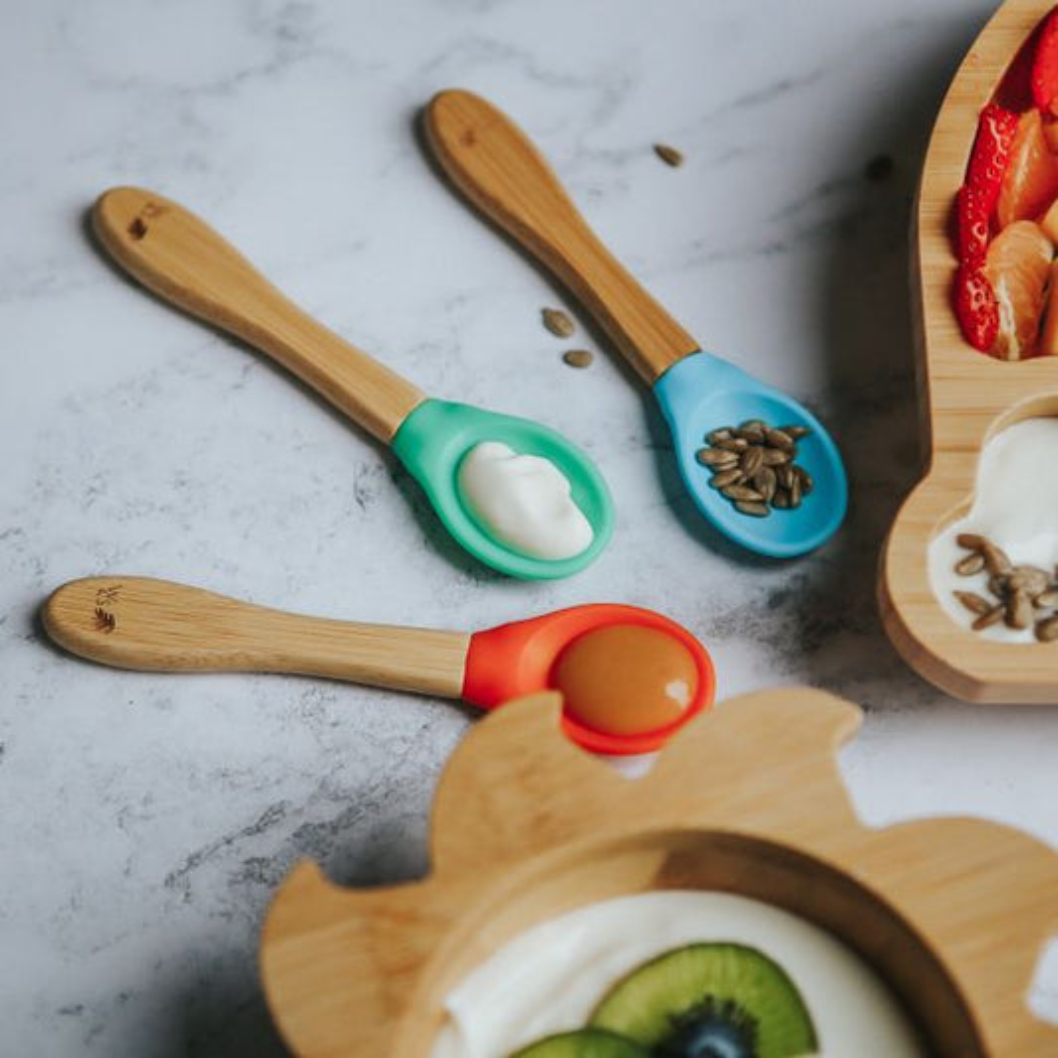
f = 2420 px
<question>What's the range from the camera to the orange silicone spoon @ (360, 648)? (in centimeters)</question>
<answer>47.4</answer>
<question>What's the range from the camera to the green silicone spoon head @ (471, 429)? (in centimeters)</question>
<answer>50.1</answer>
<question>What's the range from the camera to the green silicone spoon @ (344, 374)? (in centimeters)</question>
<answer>50.3</answer>
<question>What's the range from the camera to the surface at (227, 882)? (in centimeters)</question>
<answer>46.4</answer>
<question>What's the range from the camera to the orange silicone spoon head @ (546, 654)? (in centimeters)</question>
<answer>47.9</answer>
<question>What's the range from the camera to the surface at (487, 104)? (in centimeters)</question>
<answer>53.7</answer>
